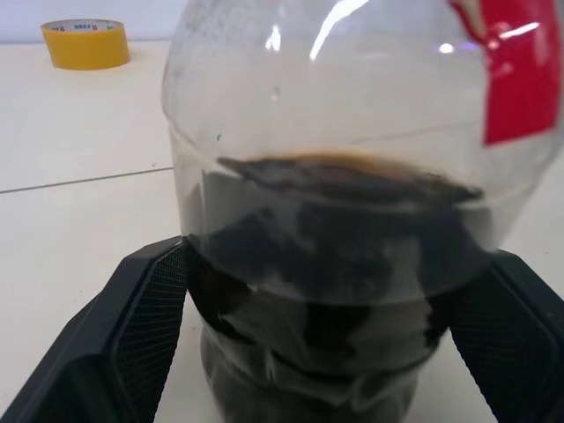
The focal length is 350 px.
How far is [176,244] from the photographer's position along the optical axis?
8.6 centimetres

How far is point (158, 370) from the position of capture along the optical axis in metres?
0.07

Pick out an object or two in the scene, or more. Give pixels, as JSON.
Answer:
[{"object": "dark drink", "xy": [335, 238]}]

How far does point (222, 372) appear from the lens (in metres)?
0.09

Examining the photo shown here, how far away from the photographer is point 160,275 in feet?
0.24

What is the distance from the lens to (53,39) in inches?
14.23

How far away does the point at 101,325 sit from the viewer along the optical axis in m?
0.06

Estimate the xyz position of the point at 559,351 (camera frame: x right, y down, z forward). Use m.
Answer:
(0.050, 0.024, 0.061)

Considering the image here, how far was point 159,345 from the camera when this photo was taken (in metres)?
0.07

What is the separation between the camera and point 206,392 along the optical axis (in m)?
0.09

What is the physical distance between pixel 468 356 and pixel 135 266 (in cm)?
7.6

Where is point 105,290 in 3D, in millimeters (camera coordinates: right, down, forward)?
(-35, 15, 68)

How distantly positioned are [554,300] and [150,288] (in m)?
0.08
